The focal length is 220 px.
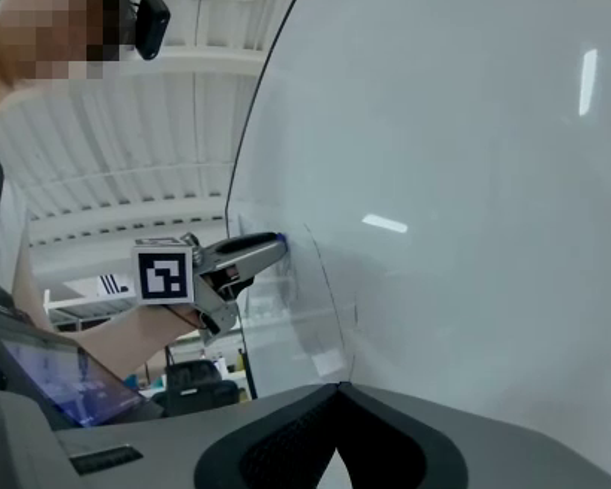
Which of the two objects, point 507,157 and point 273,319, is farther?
point 273,319

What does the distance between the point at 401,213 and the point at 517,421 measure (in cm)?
14.7

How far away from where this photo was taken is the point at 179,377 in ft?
3.610

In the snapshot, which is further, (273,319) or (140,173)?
(140,173)

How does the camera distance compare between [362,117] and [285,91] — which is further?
[285,91]

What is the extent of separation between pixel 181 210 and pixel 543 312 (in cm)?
303.3

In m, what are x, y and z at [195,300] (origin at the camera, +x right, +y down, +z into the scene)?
(-0.127, 0.062, 0.247)

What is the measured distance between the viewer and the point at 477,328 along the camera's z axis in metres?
0.096

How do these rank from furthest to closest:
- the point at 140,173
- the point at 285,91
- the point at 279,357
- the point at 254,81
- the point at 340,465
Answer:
the point at 140,173 → the point at 254,81 → the point at 279,357 → the point at 285,91 → the point at 340,465

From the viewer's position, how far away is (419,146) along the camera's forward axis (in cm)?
13.3

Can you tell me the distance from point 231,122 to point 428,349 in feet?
7.325

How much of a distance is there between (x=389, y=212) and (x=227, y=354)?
2.415m

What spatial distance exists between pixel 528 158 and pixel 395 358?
155mm

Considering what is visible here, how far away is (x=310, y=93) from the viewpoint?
0.270 meters

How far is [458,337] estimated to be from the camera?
0.346ft

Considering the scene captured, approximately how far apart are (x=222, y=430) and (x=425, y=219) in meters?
0.148

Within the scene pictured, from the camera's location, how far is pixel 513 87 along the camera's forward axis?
0.247 ft

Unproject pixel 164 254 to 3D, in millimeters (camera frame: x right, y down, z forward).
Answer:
(-147, 8, 222)

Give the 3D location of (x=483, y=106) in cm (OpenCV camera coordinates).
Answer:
(9.4, -8.0, 9.2)

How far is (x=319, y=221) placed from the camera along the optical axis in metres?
0.247

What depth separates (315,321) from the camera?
0.261 m

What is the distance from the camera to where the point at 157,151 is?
6.291 ft

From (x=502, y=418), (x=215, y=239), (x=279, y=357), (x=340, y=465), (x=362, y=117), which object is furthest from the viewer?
(x=215, y=239)
